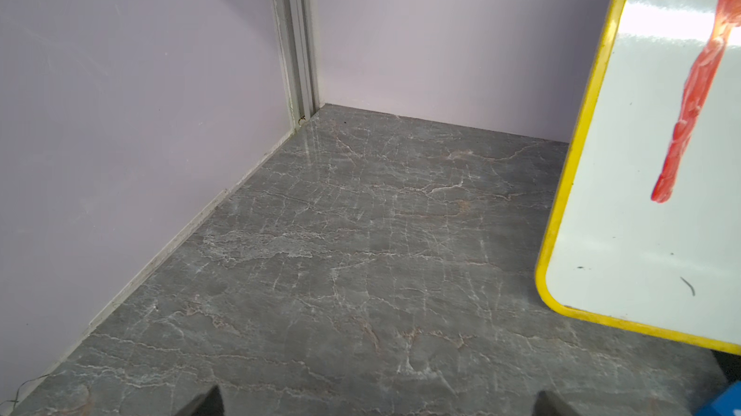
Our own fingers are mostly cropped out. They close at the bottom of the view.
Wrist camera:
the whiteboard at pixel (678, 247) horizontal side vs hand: right
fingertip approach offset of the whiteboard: 9.2 centimetres
